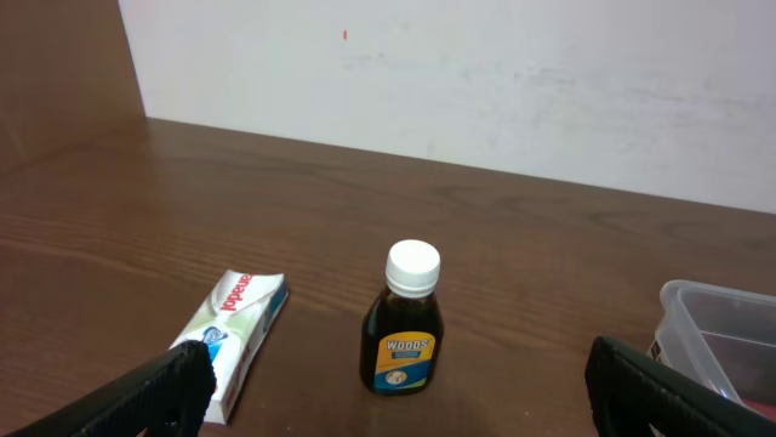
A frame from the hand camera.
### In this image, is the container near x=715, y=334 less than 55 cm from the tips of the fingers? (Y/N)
Y

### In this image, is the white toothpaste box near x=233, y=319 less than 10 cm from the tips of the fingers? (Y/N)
N

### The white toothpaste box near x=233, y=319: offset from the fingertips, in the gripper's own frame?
left by 11.0 cm, then down by 11.0 cm, then forward by 14.3 cm

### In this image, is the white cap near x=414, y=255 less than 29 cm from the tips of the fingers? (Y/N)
Y

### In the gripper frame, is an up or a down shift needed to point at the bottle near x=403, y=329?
down

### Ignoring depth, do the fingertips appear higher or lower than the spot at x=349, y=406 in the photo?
higher

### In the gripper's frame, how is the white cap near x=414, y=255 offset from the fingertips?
right by 1.3 cm, then down by 4.3 cm, then forward by 11.9 cm

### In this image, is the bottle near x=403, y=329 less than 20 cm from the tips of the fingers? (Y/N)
Y

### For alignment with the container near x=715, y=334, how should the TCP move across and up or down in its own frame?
right by 20.8 cm, then down by 10.3 cm

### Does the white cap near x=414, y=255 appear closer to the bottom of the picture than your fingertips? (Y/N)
N

